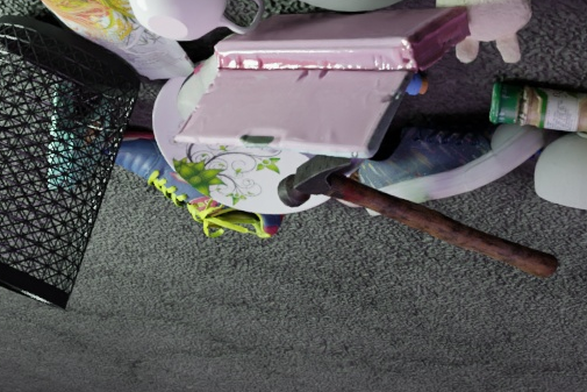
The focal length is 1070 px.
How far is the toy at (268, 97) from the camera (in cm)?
108.9
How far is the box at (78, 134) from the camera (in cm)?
129.9
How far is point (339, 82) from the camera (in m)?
0.884
